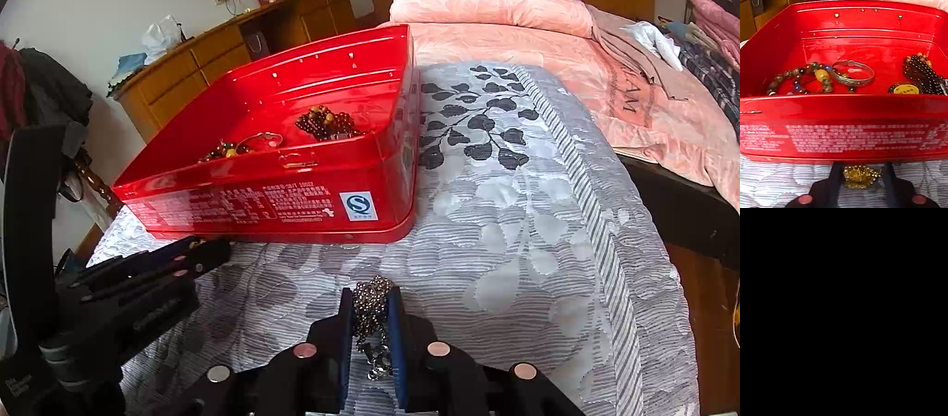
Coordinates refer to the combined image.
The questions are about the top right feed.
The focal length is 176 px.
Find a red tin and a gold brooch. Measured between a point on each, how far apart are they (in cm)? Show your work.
Red tin: pixel (861, 134), depth ~ 9.6 cm
Gold brooch: pixel (860, 176), depth ~ 11.8 cm
Offset across the image ~ 3.0 cm
Depth offset = 11.8 - 9.6 = 2.2 cm
Straight-line distance = sqrt(offset across the image**2 + depth offset**2) = sqrt(3.0**2 + 2.2**2) = 3.7 cm
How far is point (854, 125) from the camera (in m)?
0.089
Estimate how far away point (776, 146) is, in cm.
10.3
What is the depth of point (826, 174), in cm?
12.1
